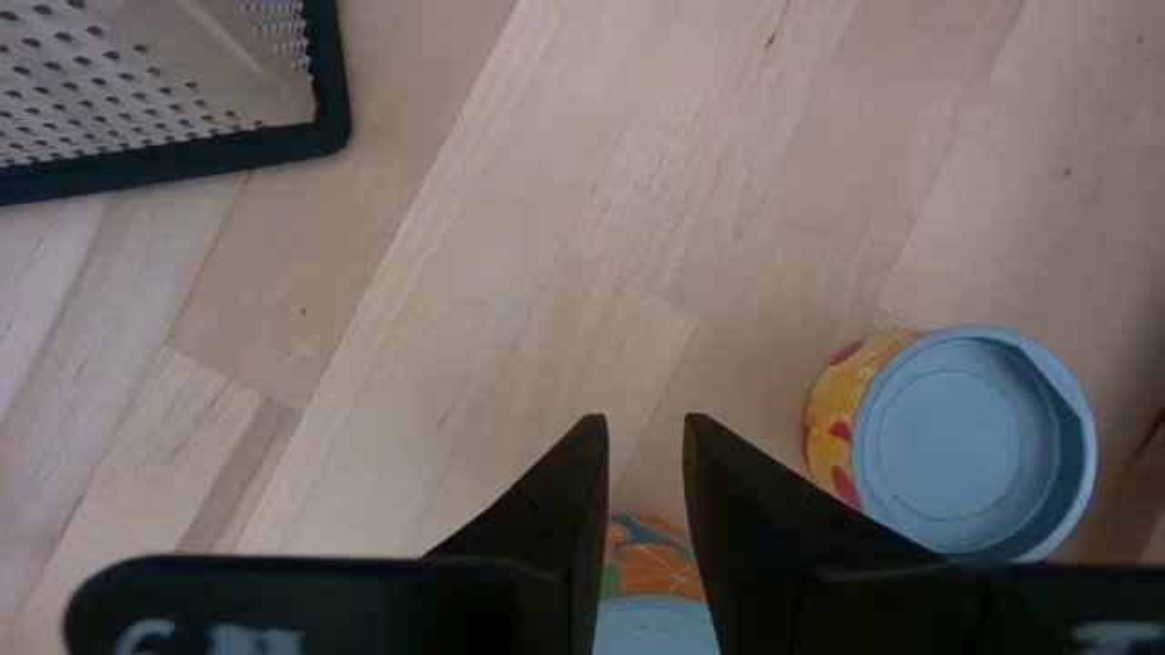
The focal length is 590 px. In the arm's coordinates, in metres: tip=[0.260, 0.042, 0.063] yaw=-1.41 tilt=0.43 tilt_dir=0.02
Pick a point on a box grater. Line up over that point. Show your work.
Box grater: at (164, 90)
Where the gripper would land: (607, 414)
Offset right in the image: about -0.108 m
Offset up in the image: about 0.078 m
Image right, in the arm's axes = (cos(yaw), sin(yaw)) = (cos(-1.41), sin(-1.41)) = (0.160, -0.987)
Image up, in the arm's axes = (-sin(yaw), cos(yaw)) = (0.987, 0.160)
Move = offset right * image right + offset up * image up = -0.108 * (0.160, -0.987) + 0.078 * (0.987, 0.160) = (0.060, 0.119) m
New position = tip + move = (0.260, 0.042) + (0.060, 0.119) = (0.320, 0.161) m
Distance to move = sqrt(0.060^2 + 0.119^2) = 0.133 m
Lined up to begin with (within 0.02 m)? 0.133 >= 0.02, so no
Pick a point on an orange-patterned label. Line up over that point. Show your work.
Orange-patterned label: at (863, 357)
Where the gripper would land: (607, 414)
Offset right in the image: about 0.071 m
Offset up in the image: about 0.016 m
Image right, in the arm's axes = (cos(yaw), sin(yaw)) = (cos(-1.41), sin(-1.41)) = (0.160, -0.987)
Image up, in the arm's axes = (-sin(yaw), cos(yaw)) = (0.987, 0.160)
Move = offset right * image right + offset up * image up = 0.071 * (0.160, -0.987) + 0.016 * (0.987, 0.160) = (0.027, -0.068) m
New position = tip + move = (0.260, 0.042) + (0.027, -0.068) = (0.287, -0.026) m
Distance to move = sqrt(0.027^2 + (-0.068)^2) = 0.073 m
Lined up to begin with (within 0.02 m)? 0.073 >= 0.02, so no
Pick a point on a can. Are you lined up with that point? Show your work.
Can: at (949, 428)
Where the gripper would land: (607, 414)
Offset right in the image: about 0.090 m
Offset up in the image: about -0.003 m
Image right, in the arm's axes = (cos(yaw), sin(yaw)) = (cos(-1.41), sin(-1.41)) = (0.160, -0.987)
Image up, in the arm's axes = (-sin(yaw), cos(yaw)) = (0.987, 0.160)
Move = offset right * image right + offset up * image up = 0.090 * (0.160, -0.987) + (-0.003) * (0.987, 0.160) = (0.011, -0.089) m
New position = tip + move = (0.260, 0.042) + (0.011, -0.089) = (0.271, -0.047) m
Distance to move = sqrt(0.011^2 + (-0.089)^2) = 0.090 m
Lined up (within 0.02 m)? 0.090 >= 0.02, so no
